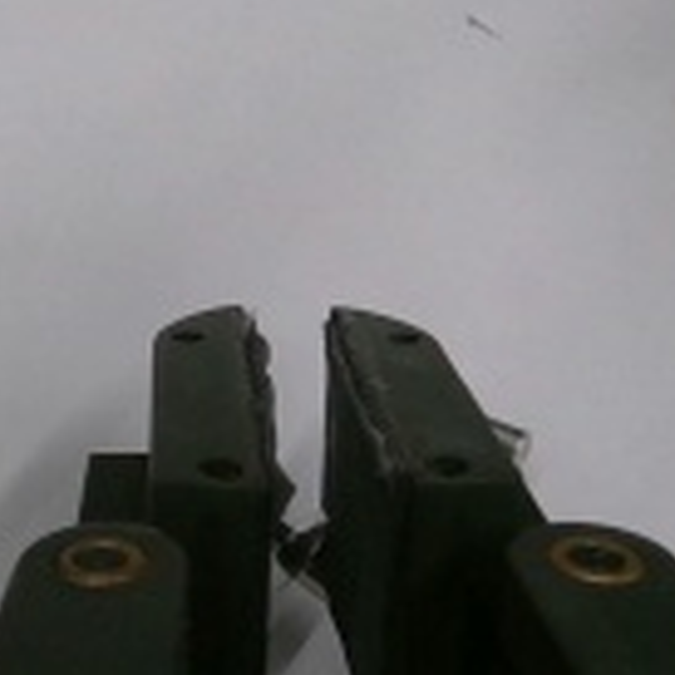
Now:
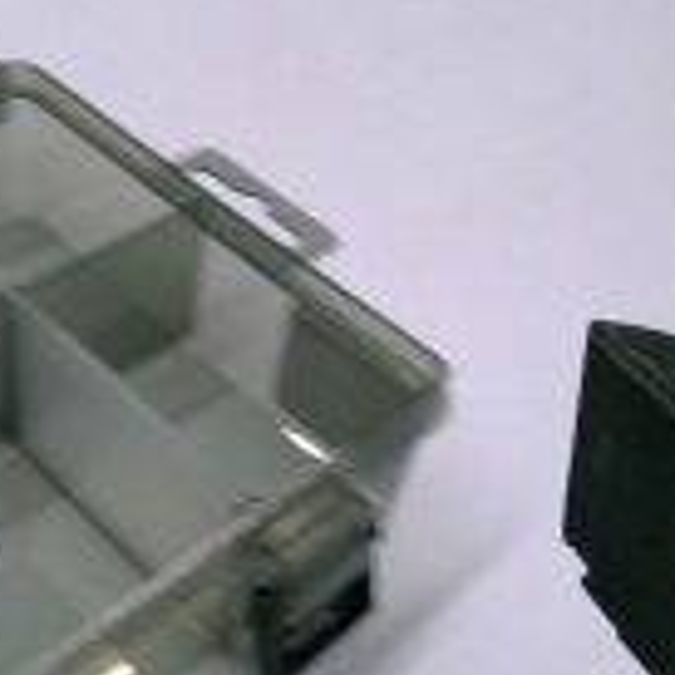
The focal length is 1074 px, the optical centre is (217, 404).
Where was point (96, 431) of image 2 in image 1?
out of view
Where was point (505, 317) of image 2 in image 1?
out of view
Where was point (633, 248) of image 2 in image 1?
out of view
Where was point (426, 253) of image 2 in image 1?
out of view
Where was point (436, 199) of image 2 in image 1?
out of view
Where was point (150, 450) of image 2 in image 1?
out of view
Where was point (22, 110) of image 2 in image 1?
out of view
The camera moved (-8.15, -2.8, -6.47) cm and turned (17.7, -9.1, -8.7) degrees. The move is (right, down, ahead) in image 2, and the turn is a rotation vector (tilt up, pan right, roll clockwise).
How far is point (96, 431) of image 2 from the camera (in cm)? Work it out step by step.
Match in image 1: out of view, so can't triangulate
Estimated depth ≈ 19.1 cm
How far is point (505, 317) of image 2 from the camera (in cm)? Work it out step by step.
Match in image 1: out of view, so can't triangulate
Estimated depth ≈ 26.3 cm
